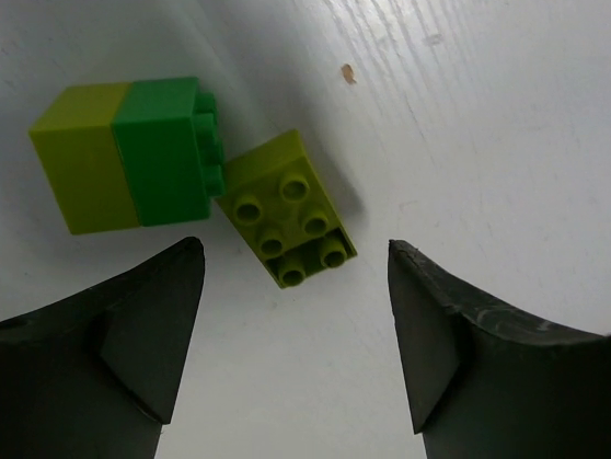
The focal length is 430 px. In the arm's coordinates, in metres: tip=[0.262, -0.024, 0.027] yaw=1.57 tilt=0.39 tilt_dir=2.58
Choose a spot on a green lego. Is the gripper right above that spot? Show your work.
Green lego: at (277, 204)
Spot straight below the gripper: (293, 248)
Error right in the image ≈ -0.005 m
Error up in the image ≈ 0.019 m
Image right, in the arm's axes = (cos(yaw), sin(yaw)) = (cos(1.57), sin(1.57)) = (0.001, 1.000)
Image up, in the arm's axes = (-sin(yaw), cos(yaw)) = (-1.000, 0.001)
Move = error right · image right + error up · image up = -0.005 · (0.001, 1.000) + 0.019 · (-1.000, 0.001) = (-0.019, -0.005) m
Goal = tip + move = (0.262, -0.024) + (-0.019, -0.005) = (0.243, -0.029) m
Length of the move = √((-0.019)² + (-0.005)²) = 0.01965 m
Lined up (within 0.02 m)? 0.01965 < 0.02, so yes
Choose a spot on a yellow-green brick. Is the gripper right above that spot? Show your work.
Yellow-green brick: at (72, 138)
Spot straight below the gripper: (293, 248)
Error right in the image ≈ -0.055 m
Error up in the image ≈ 0.052 m
Image right, in the arm's axes = (cos(yaw), sin(yaw)) = (cos(1.57), sin(1.57)) = (0.001, 1.000)
Image up, in the arm's axes = (-sin(yaw), cos(yaw)) = (-1.000, 0.001)
Move = error right · image right + error up · image up = -0.055 · (0.001, 1.000) + 0.052 · (-1.000, 0.001) = (-0.052, -0.055) m
Goal = tip + move = (0.262, -0.024) + (-0.052, -0.055) = (0.210, -0.079) m
Length of the move = √((-0.052)² + (-0.055)²) = 0.076 m
Lined up (within 0.02 m)? 0.076 ≥ 0.02, so no
